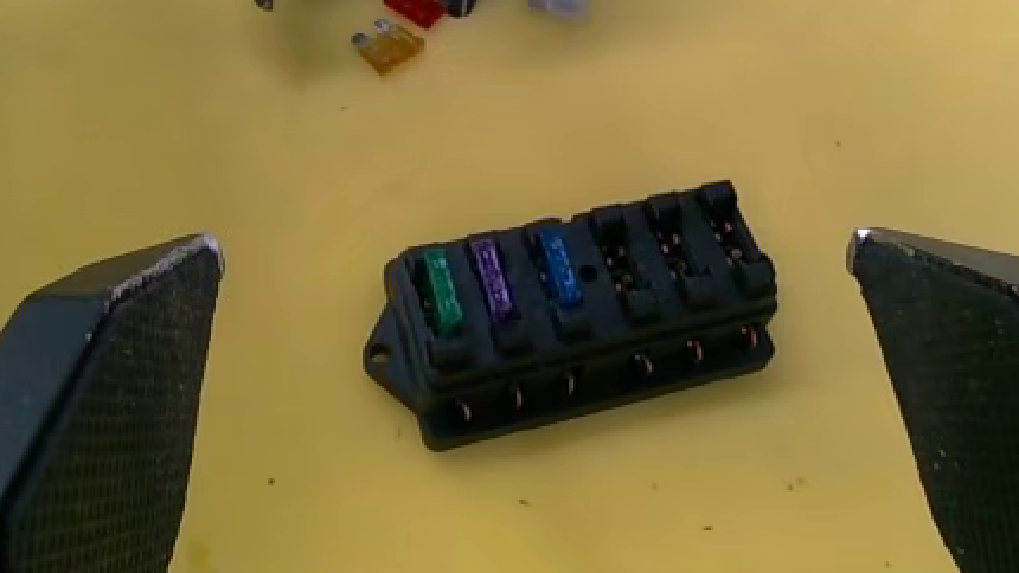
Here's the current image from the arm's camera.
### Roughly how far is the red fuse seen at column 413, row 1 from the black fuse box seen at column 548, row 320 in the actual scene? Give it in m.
~0.133 metres

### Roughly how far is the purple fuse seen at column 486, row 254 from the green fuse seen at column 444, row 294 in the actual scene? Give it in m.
~0.015 metres

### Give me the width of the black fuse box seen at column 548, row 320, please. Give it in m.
~0.047 metres

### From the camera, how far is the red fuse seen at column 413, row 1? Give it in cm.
~30.5 centimetres

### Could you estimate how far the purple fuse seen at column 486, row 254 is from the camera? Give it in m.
~0.221 metres

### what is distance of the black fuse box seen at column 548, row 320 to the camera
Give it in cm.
~21.8 centimetres

